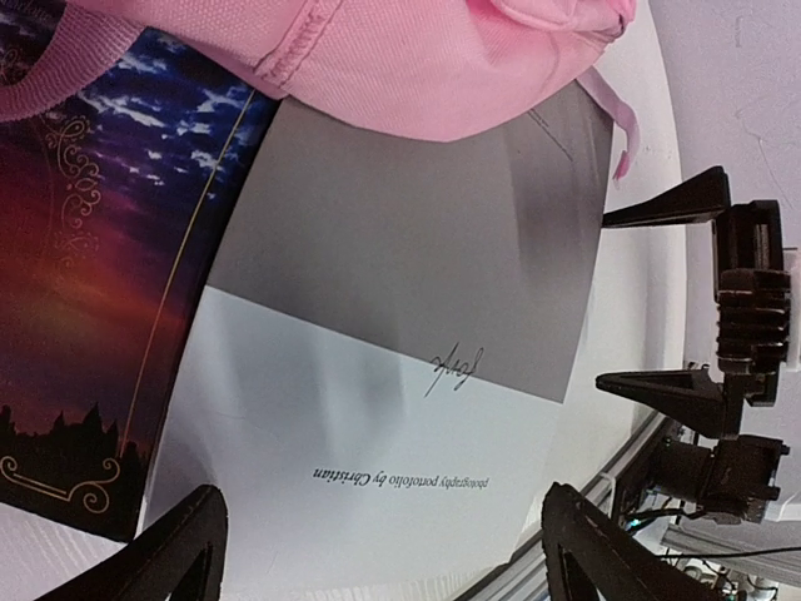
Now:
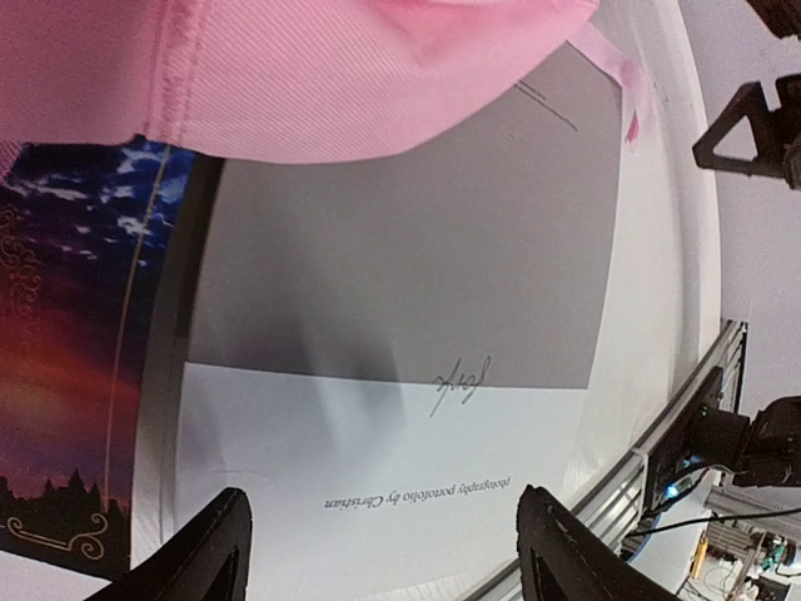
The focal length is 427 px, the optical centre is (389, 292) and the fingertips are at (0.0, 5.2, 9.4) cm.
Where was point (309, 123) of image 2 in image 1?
[400, 89]
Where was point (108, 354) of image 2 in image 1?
[158, 282]
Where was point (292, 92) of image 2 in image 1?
[398, 57]
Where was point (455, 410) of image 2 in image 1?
[447, 395]
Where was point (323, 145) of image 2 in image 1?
[398, 115]
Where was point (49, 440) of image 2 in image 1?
[71, 367]
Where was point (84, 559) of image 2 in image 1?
[84, 512]
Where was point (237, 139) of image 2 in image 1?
[336, 89]
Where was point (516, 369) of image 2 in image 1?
[504, 367]
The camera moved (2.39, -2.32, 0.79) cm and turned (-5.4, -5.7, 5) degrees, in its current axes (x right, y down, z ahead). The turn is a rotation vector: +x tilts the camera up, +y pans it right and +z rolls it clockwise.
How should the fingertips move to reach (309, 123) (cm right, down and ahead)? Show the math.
In image 1: (400, 89)
Lens distortion: large, but it mostly cancels out here
Corrected for the turn = (400, 89) rotated by (5.4, 5.7, -5) degrees = (424, 34)
Shift in x = 424 - 309 = 115 px
Pixels from centre = 424 - 389 = 35 px
Depth = (focal length · move right - pixels from centre · move ahead) / shift = (427 · 2.39 - 35 · 0.79) / 115 = (1020.53 - 27.65) / 115 = 992.88 / 115 = 8.6 cm
Right of the camera ≈ -1.7 cm
Down from the camera ≈ -3.7 cm
From the fingertips = (right, down, depth) - fingertips = (-1.7, -3.7, 8.6) - (0.0, 5.2, 9.4) = (-1.7, -8.9, -0.8) cm
Between the fingers? no
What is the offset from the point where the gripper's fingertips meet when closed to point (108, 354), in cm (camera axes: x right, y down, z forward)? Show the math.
In image 1: (158, 282)
Lens distortion: too large to triangulate
Estimated depth ≈ 9.3 cm
Right of the camera ≈ -7.2 cm
Down from the camera ≈ 1.6 cm
From the fingertips = (right, down, depth) - fingertips = (-7.2, 1.6, 9.3) - (0.0, 5.2, 9.4) = (-7.2, -3.6, -0.1) cm
Between the fingers? no
